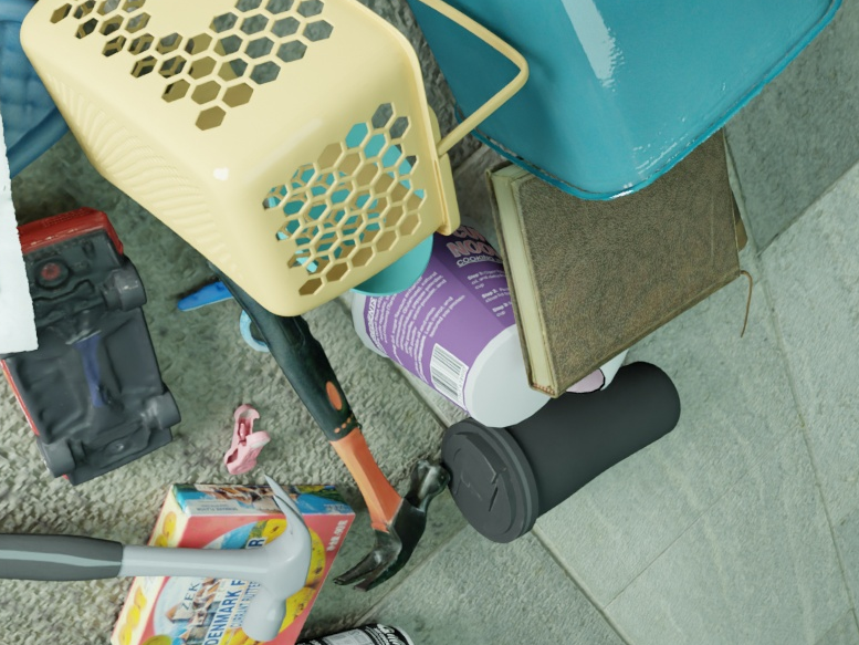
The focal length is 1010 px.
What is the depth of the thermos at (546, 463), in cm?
87.4
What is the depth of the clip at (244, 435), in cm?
71.0
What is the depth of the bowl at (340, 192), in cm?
61.8
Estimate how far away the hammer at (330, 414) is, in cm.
70.5
